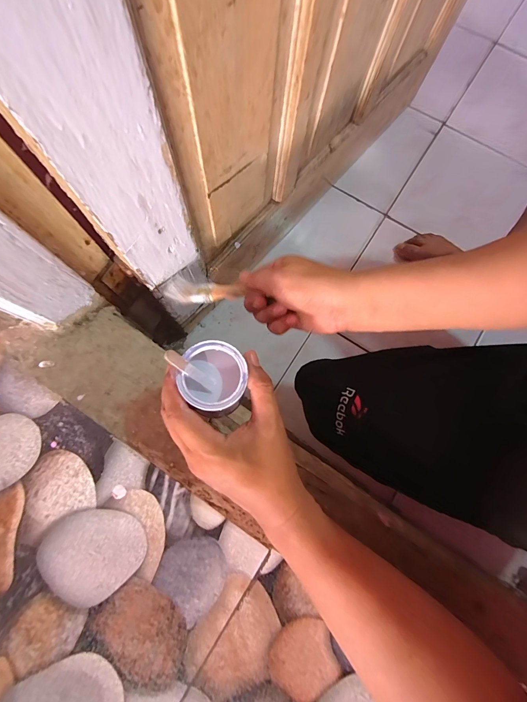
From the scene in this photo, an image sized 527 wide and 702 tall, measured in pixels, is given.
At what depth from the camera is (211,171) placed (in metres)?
0.34

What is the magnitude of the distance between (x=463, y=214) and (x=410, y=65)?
33.5 cm

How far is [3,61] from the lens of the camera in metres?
0.14

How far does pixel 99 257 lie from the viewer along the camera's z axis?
33.6 cm

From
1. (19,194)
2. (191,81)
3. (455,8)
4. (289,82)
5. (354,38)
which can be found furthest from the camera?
(455,8)

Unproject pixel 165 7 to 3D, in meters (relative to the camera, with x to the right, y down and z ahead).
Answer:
(-0.063, -0.216, 0.191)

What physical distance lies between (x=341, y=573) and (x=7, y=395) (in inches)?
13.59

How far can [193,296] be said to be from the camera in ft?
1.28

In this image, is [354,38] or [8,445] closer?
[8,445]

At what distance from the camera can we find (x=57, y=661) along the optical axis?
25.9cm

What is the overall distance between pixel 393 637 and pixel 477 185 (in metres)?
0.92

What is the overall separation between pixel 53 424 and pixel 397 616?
0.34 m

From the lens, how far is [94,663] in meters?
0.26

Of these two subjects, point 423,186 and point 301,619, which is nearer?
point 301,619

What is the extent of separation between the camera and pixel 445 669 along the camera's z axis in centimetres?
23.0

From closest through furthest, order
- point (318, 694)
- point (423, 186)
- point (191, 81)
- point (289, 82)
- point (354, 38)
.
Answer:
1. point (191, 81)
2. point (318, 694)
3. point (289, 82)
4. point (354, 38)
5. point (423, 186)

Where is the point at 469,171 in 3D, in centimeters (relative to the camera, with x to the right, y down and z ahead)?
(49.2, -43.4, 79.0)

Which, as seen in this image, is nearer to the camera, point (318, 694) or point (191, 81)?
point (191, 81)

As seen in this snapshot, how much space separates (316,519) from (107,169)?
315mm

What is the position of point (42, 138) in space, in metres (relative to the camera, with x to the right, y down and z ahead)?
(-0.130, -0.124, 0.173)

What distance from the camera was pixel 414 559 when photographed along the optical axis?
12.80 inches

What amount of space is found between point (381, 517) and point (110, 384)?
325 mm

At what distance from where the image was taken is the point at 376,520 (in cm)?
33.8
